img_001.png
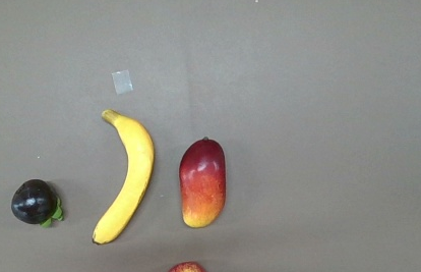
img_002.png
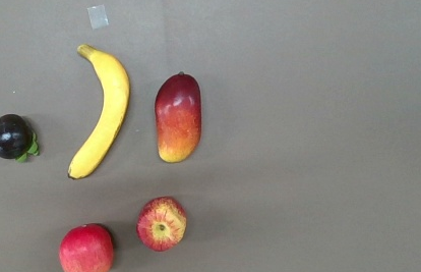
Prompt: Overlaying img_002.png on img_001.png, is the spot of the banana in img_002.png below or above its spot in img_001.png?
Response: above

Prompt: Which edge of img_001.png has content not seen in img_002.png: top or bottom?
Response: top

